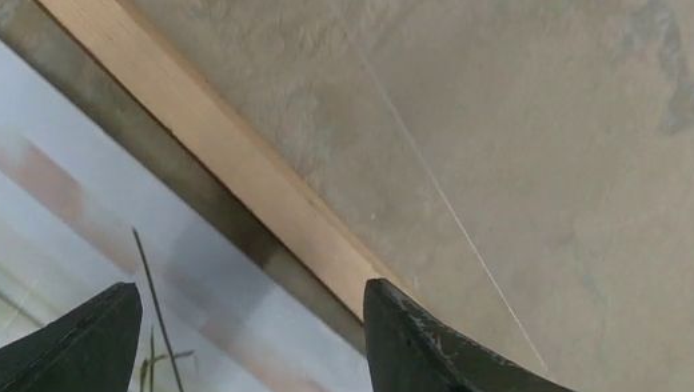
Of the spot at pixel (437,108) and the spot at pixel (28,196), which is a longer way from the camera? The spot at pixel (437,108) is further.
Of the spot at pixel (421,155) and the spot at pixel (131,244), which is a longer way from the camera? The spot at pixel (421,155) is further.
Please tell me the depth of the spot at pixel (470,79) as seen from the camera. Around 8in.
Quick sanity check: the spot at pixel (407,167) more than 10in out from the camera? No
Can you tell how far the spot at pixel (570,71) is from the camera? Estimated at 9in.
